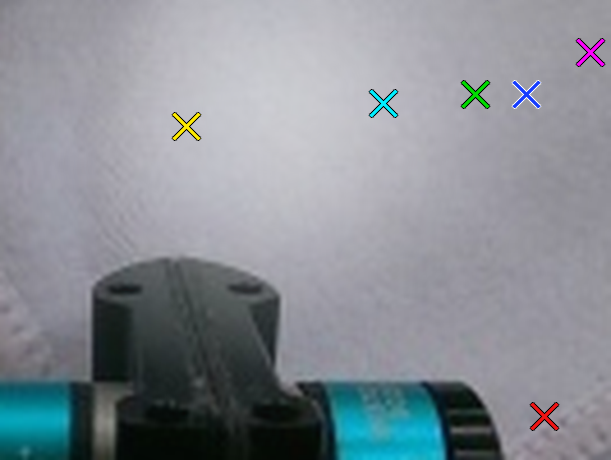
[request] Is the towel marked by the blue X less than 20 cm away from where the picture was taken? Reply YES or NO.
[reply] YES.
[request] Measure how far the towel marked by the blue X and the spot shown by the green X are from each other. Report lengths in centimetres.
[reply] Best guess: 0.9 cm.
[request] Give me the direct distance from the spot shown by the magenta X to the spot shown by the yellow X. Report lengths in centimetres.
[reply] They're about 7.2 cm apart.
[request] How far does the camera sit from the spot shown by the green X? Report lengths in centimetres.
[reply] I'd say 16.4 cm.
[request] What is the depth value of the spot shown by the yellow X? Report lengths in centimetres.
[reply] About 14.4 cm.
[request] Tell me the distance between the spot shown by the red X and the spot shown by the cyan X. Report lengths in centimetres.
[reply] About 5.2 cm.
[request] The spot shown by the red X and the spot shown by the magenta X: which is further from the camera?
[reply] The more distant is the spot shown by the magenta X.
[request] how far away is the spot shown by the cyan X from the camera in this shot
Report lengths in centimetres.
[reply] 15.8 cm, roughly.
